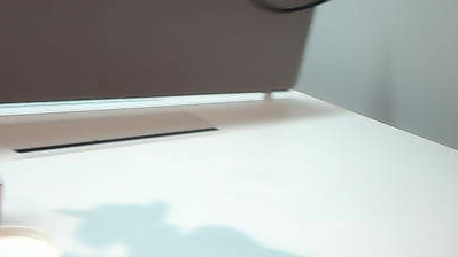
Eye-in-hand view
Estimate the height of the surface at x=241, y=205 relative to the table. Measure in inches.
0.0 inches
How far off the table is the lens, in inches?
10.8 inches
